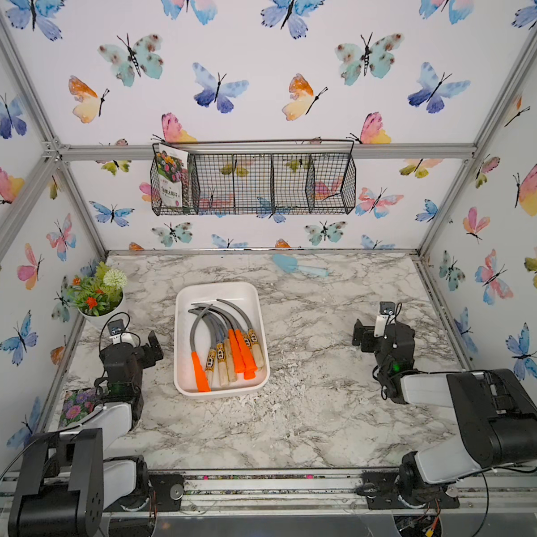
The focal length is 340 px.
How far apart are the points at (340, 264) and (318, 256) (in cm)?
8.4
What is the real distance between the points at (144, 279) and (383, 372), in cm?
80.3
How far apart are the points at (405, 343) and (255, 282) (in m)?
0.547
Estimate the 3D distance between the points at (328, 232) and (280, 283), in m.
0.274
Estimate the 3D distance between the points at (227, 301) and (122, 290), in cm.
31.7
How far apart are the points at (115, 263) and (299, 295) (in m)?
0.661
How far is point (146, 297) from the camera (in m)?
1.124
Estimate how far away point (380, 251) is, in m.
1.256
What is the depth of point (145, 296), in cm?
112.5
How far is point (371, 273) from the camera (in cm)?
117.4
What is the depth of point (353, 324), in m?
1.033
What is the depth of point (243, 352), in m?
0.942
